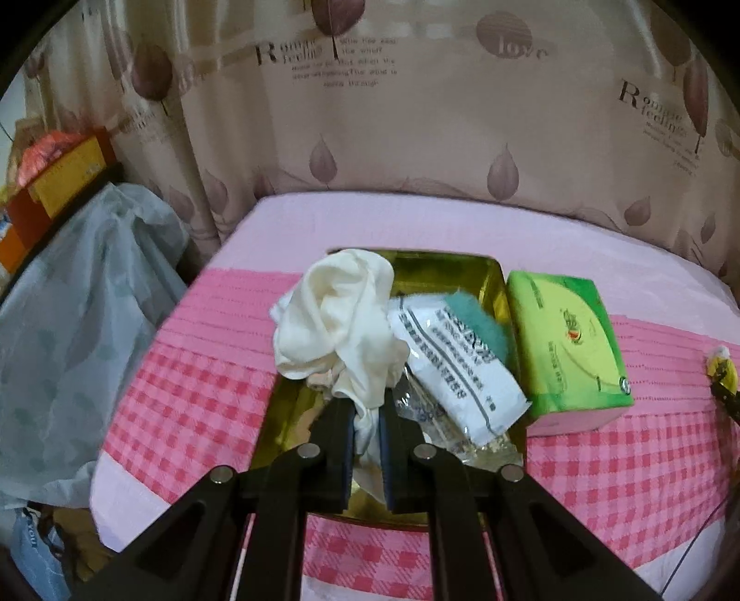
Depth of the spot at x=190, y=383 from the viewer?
9.9 in
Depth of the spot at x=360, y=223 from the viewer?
15.5 in
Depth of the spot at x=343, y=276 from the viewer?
4.6 in
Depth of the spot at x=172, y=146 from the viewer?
13.5 in
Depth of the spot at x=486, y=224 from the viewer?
14.4 in
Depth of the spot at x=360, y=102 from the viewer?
12.6 in
